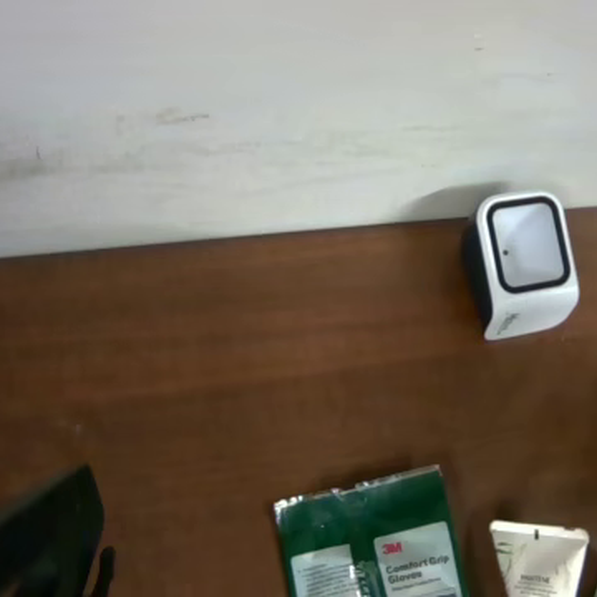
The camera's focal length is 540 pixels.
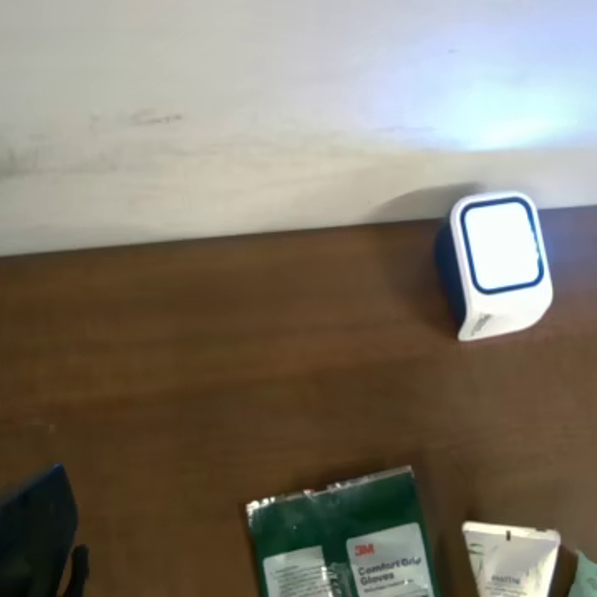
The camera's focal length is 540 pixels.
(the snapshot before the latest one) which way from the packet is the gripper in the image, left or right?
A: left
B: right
A
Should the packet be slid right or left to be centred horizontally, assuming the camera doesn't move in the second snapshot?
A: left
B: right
A
